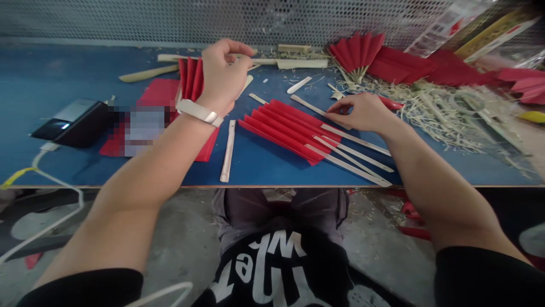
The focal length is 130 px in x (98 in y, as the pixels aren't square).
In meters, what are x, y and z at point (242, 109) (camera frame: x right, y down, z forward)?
(-0.069, -0.152, 0.334)

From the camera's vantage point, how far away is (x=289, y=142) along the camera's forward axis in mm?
278

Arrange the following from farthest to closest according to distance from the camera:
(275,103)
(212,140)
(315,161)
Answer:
(275,103) → (212,140) → (315,161)

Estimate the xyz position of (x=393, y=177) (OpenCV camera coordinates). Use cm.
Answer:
(26.2, 6.2, 28.0)

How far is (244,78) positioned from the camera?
20.8cm

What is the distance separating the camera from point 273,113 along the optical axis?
302 millimetres

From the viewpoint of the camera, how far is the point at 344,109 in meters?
0.33

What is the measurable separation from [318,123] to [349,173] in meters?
0.16

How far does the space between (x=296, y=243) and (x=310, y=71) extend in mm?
680

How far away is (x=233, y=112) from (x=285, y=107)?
129 mm

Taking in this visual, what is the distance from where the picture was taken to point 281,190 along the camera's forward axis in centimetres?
105.5

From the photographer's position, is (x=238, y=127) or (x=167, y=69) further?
(x=167, y=69)

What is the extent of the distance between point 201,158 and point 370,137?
1.282ft

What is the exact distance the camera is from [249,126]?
0.29m

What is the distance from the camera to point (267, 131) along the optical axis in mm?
287

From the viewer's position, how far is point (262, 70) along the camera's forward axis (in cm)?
40.7

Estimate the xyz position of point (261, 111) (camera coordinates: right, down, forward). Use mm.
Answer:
(-20, -134, 304)

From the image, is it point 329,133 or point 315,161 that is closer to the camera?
point 315,161

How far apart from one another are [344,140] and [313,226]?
38.2 cm

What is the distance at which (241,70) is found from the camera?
0.20 meters

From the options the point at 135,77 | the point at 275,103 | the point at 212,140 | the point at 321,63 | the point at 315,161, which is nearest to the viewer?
the point at 315,161

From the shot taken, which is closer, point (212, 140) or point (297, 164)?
point (297, 164)

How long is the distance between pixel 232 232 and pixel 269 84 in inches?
24.34
